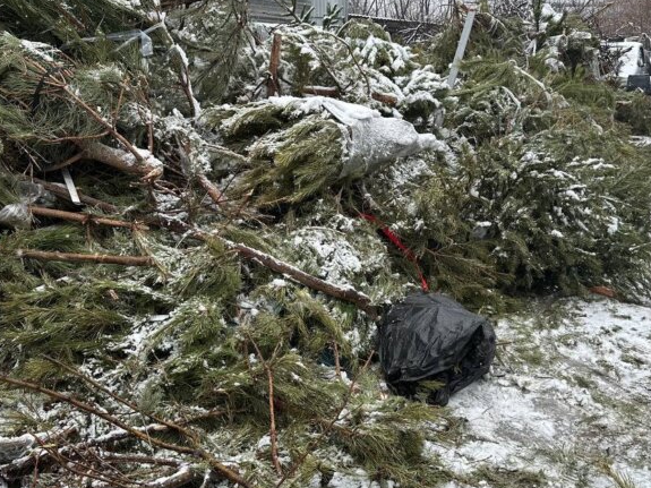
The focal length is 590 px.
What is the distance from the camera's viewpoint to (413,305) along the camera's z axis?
313 cm

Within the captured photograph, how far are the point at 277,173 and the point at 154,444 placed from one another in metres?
1.86

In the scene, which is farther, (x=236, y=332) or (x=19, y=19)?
(x=19, y=19)

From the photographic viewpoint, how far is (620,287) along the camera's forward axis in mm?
4070

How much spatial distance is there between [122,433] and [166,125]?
2.09 meters

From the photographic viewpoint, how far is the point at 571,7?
40.8 ft

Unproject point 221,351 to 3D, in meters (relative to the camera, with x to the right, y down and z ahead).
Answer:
(-0.45, 0.47, 2.53)

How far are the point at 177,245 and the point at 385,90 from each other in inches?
96.9

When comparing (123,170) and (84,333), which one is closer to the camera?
(84,333)

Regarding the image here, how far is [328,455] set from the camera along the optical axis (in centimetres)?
241

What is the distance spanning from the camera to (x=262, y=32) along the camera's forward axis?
5143 mm

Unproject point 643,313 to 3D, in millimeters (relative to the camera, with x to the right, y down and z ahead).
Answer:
(2113, 461, 3872)

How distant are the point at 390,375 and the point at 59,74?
241 cm

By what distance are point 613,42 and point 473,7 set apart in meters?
9.11

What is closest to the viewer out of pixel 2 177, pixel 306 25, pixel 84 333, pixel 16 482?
pixel 16 482

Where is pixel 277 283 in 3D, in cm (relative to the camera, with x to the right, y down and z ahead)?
(-24, 20, 293)

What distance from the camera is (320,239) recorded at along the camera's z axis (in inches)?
131

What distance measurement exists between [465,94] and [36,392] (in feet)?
14.0

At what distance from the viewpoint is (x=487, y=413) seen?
112 inches

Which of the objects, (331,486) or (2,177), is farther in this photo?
(2,177)

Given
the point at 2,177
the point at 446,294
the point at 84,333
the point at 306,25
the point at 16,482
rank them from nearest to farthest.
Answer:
the point at 16,482 < the point at 84,333 < the point at 2,177 < the point at 446,294 < the point at 306,25

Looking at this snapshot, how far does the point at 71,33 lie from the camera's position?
3.63 meters

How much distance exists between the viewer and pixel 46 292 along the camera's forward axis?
8.46 feet
